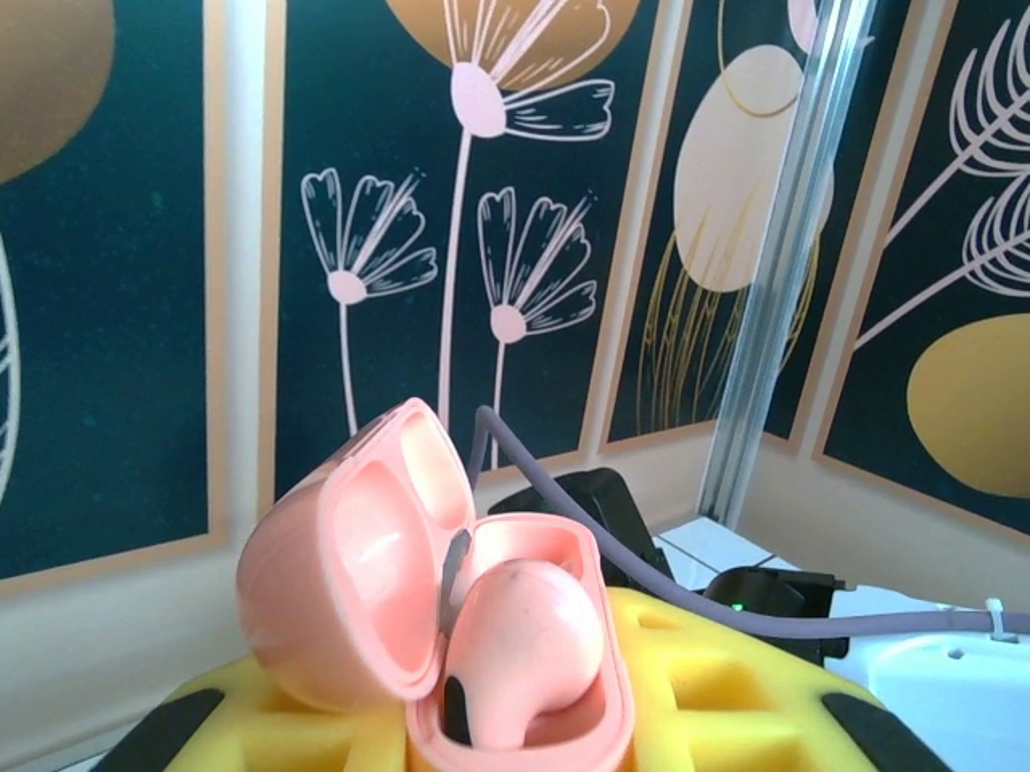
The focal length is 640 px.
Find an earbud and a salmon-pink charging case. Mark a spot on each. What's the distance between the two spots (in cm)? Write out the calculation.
Earbud: at (527, 639), depth ≈ 5.8 cm
Salmon-pink charging case: at (341, 566), depth ≈ 5.5 cm
Offset in the image plane ≈ 1.8 cm
Depth offset = 5.8 - 5.5 = 0.3 cm
Distance = √(offset in the image plane² + depth offset²) = √(1.8² + 0.3²) = 1.8 cm
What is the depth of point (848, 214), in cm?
69.5
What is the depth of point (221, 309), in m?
0.380
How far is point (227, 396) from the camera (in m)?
0.399
